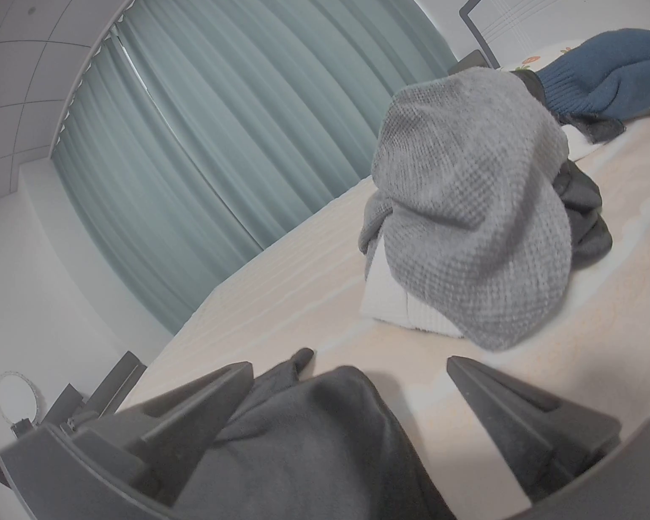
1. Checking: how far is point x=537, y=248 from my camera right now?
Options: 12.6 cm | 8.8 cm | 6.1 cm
6.1 cm
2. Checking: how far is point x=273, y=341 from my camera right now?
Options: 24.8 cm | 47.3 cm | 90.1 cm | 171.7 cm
24.8 cm
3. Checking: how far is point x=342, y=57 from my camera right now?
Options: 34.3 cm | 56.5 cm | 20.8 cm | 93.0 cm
93.0 cm
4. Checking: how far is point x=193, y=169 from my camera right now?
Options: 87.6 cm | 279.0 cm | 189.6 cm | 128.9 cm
128.9 cm
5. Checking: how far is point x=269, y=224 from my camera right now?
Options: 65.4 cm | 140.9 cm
140.9 cm
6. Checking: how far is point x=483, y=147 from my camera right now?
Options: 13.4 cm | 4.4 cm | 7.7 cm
7.7 cm
